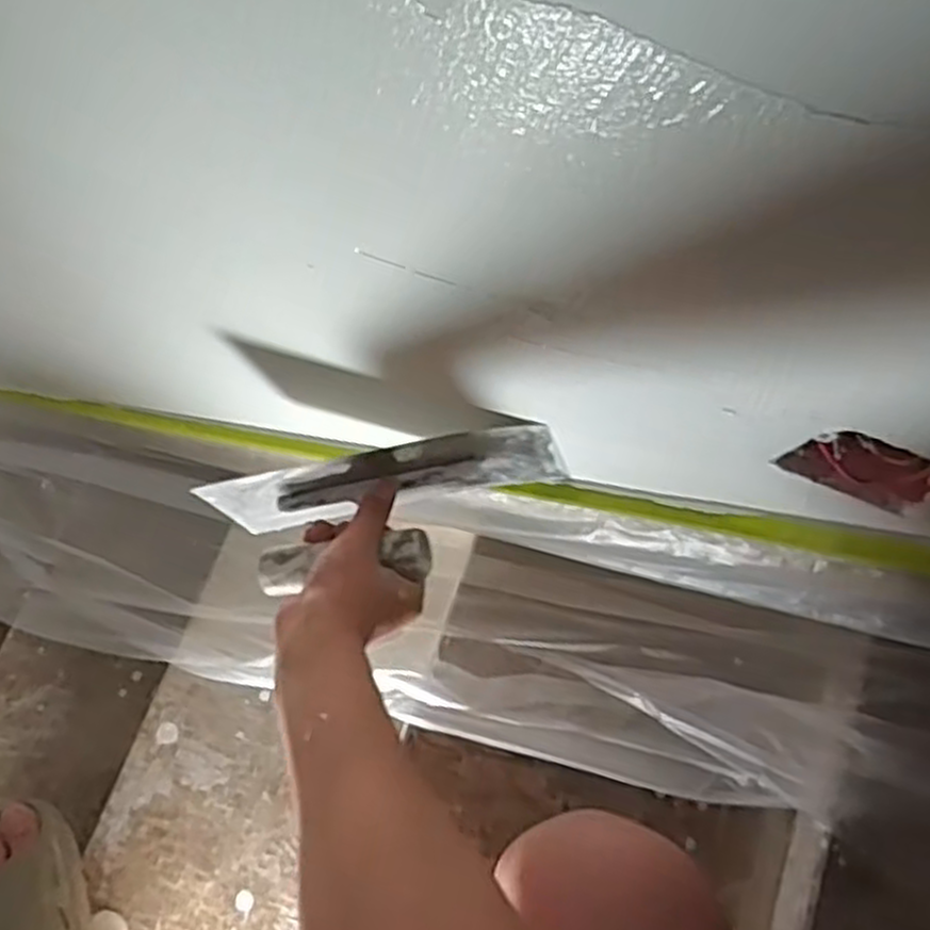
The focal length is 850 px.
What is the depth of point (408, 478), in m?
0.56
